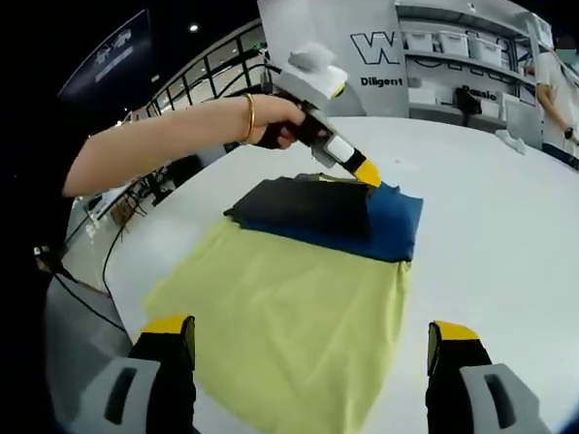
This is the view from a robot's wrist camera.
What's the front-to-back distance from the point at [181, 341] to the point at [179, 85], relative to the camera? A rough figure will do. Answer: 148 inches.
What's the range from the camera to the point at [279, 103]? A rough figure will do. Answer: 7 inches.
Estimate, in the real 3D scene, the distance from the point at [270, 195] to the point at [279, 103]. A rough figure will do. Answer: 10 inches.
Say which is more distant from the camera: the point at [270, 195] or the point at [326, 233]. Answer: The point at [270, 195].
